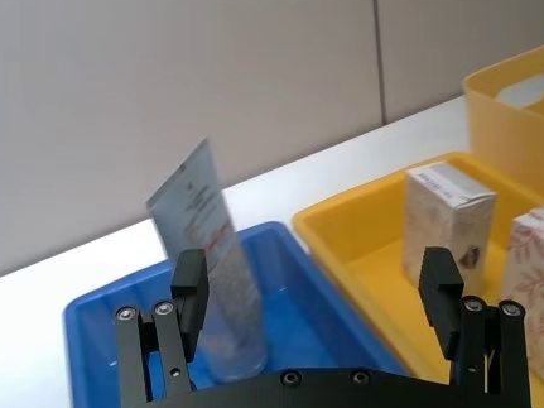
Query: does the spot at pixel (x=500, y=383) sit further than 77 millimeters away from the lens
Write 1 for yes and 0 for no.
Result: 1
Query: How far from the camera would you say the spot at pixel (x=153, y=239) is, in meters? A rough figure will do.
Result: 0.55
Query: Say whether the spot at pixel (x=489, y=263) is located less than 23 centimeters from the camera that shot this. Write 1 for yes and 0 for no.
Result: 0
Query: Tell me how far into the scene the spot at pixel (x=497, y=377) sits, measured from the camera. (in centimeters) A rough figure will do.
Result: 14
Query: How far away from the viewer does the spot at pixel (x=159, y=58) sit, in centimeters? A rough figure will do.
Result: 50
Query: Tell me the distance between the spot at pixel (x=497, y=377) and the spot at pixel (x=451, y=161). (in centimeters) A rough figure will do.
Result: 35
